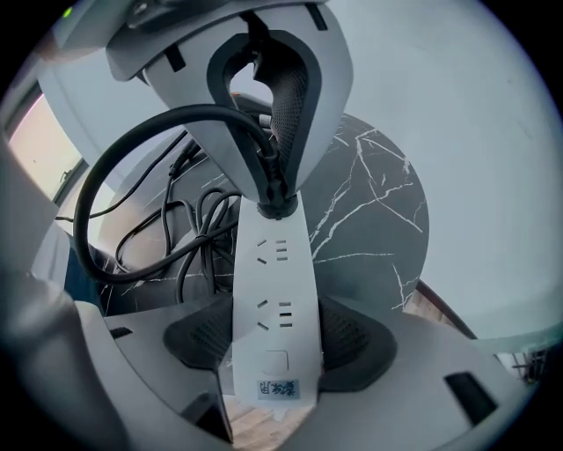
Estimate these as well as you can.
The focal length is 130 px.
What's the range from the camera to pixel x=336, y=237? Tell me briefly.
I'd say 12.6 cm.

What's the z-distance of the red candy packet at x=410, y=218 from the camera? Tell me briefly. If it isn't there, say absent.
absent

Which lies at a shorter distance from the camera: the white power strip at x=271, y=299 or pixel x=175, y=250? Tell me briefly. If it isn't there, say absent.
Should be the white power strip at x=271, y=299.

Need depth of the black plug at x=274, y=204 from the camera. Tell me briefly. If it isn't there, say absent.
I'd estimate 9.4 cm.

